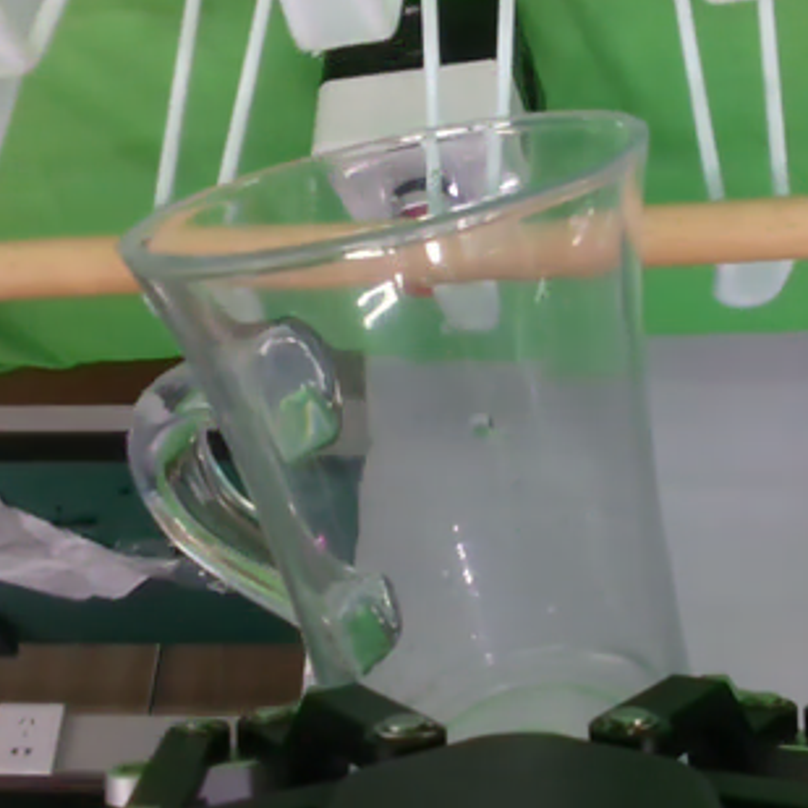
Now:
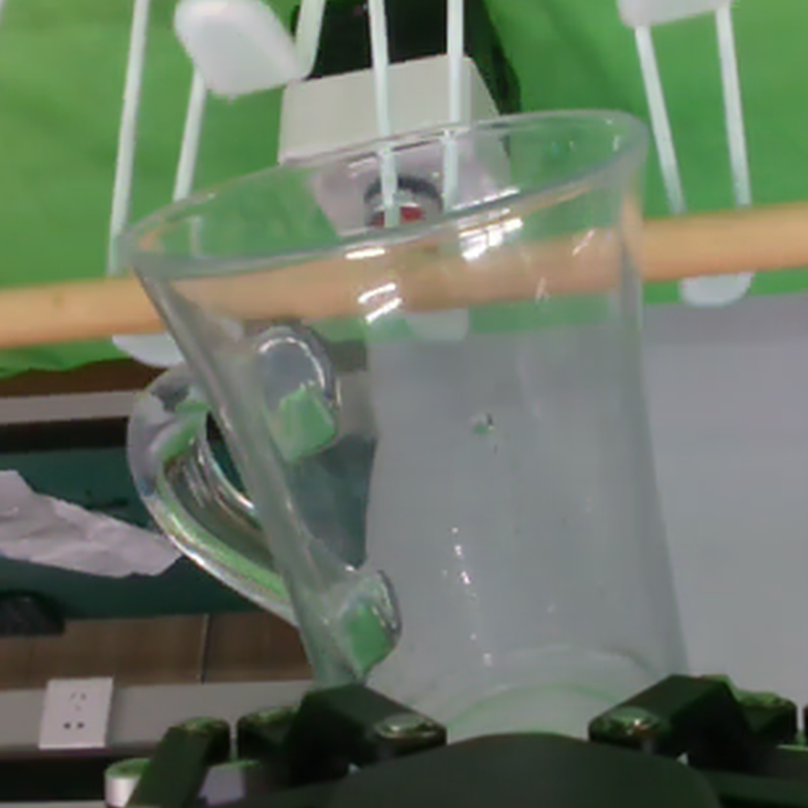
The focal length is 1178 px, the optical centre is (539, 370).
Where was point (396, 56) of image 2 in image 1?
[443, 57]
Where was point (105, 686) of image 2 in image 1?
[56, 712]
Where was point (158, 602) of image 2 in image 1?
[114, 628]
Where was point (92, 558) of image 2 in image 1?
[55, 577]
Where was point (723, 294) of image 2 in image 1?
[755, 291]
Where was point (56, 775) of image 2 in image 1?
out of view
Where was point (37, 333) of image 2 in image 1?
[93, 281]
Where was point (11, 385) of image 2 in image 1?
out of view
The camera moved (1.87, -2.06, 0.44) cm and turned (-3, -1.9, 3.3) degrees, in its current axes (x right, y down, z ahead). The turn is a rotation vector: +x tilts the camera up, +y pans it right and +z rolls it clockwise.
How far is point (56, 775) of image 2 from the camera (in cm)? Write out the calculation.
Same point in image 1: out of view, so can't triangulate
Depth ≈ 136.4 cm
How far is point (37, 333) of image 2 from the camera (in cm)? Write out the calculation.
Same point in image 1: (93, 281)
Lens distortion: small
Without the rotation = (93, 281) rotated by (3, 1.9, -3.3) degrees = (129, 245)
Disparity in x = 129 - 37 = 92 px
Pixels from centre = 129 - 539 = -410 px
Depth = (focal length * move right - pixels from centre * move ahead) / disparity = (1178 * 1.87 - (-410) * 0.44) / 92 = (2202.86 - (-180.4)) / 92 = 2383.26 / 92 = 25.9 cm
